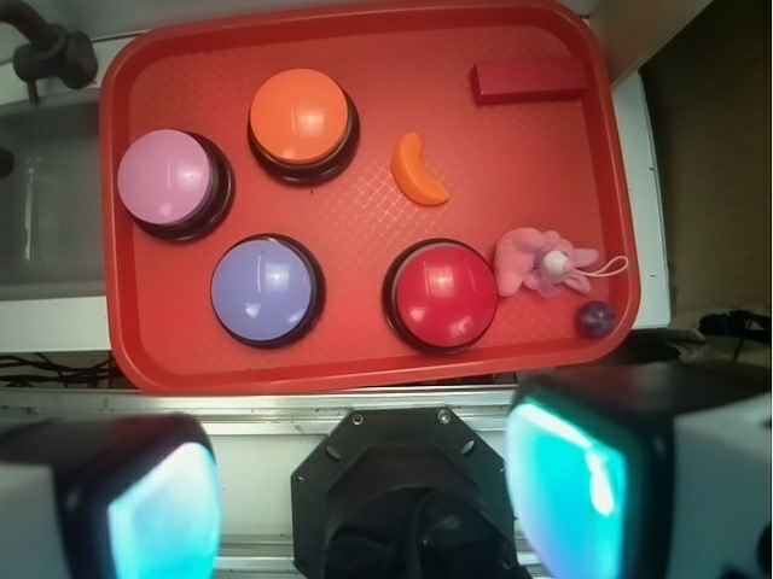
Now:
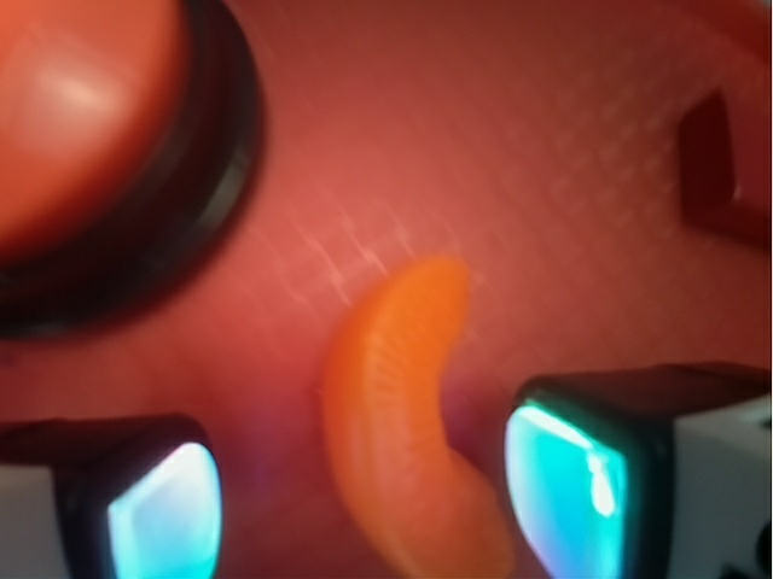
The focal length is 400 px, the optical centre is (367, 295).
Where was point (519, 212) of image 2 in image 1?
[428, 117]
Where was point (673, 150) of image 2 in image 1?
[470, 84]
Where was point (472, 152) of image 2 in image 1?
[412, 105]
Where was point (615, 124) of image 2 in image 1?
[450, 83]
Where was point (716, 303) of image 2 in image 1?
[492, 124]
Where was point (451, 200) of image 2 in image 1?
[410, 120]
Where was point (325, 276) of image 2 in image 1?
[385, 148]
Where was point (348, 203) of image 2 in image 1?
[384, 128]
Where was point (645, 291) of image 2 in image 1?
[468, 127]
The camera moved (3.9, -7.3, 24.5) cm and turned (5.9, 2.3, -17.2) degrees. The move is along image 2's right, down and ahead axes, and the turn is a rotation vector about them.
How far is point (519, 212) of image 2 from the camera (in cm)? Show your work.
Match in image 1: (428, 117)
Lens distortion: small
Without the rotation = (428, 117) rotated by (-5.9, -2.3, 17.2) degrees = (452, 187)
Parallax in x = 452 - 519 = -67 px
Pixels from centre = 452 - 367 = 85 px
Depth = (focal length * move right - pixels from centre * move ahead) / parallax = (400 * 3.9 - 85 * 24.5) / (-67) = (1560 - 2082.5) / (-67) = -522.5 / (-67) = 7.8 cm
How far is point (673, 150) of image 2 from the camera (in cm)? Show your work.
Match in image 1: (470, 84)
Lens distortion: too large to triangulate
Depth ~ 9.1 cm
